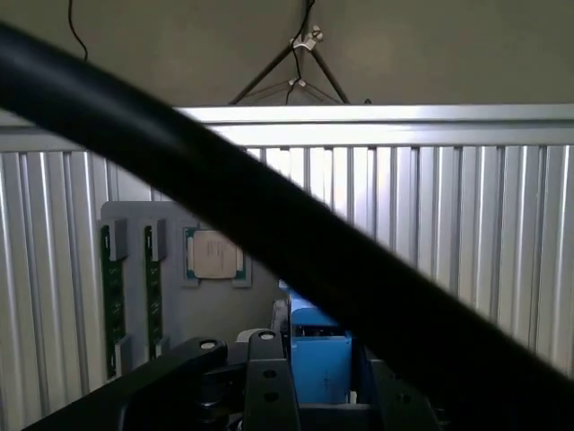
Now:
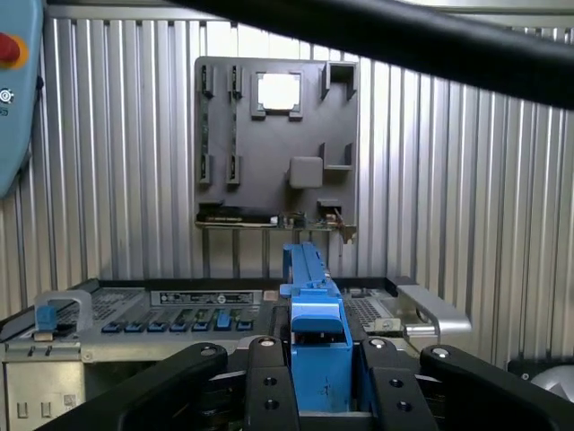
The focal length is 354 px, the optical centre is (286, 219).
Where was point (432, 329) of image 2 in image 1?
out of view
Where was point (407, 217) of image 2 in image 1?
hidden
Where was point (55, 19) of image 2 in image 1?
out of view
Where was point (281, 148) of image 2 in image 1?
[223, 325]
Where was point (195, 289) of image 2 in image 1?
out of view
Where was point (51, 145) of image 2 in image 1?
out of view
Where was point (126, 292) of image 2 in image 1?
out of view
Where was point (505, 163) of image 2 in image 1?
[536, 330]
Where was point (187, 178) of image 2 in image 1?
[101, 360]
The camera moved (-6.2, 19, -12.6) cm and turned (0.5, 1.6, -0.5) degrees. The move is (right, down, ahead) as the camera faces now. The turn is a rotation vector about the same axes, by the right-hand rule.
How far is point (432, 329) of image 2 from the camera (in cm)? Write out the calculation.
In image 1: out of view, so can't triangulate
Depth by eye: about 31.8 cm
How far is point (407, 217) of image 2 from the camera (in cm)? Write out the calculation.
In image 1: hidden, so can't triangulate
Depth by eye: about 47.3 cm
